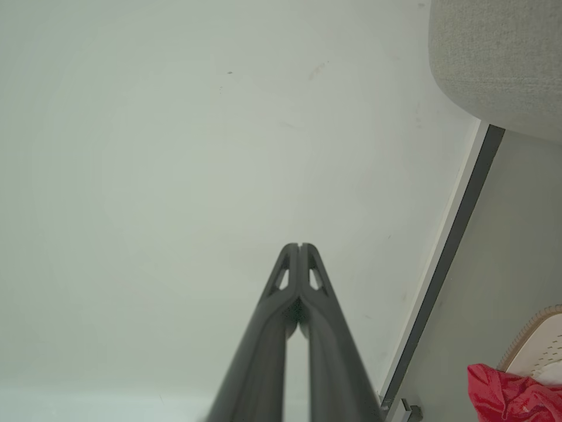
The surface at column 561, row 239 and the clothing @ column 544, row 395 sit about 10.8 inches from each other.
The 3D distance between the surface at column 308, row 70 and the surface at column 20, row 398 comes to 54.6 inches.
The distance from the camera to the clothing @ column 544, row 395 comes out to 12.5 inches.
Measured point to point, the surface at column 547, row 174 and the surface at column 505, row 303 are 10.8 inches apart.
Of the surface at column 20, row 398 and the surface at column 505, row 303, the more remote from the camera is the surface at column 20, row 398.
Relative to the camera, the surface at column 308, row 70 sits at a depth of 22.0 inches.
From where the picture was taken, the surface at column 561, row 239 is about 17.6 inches away.
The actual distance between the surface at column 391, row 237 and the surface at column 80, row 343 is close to 37.3 inches.
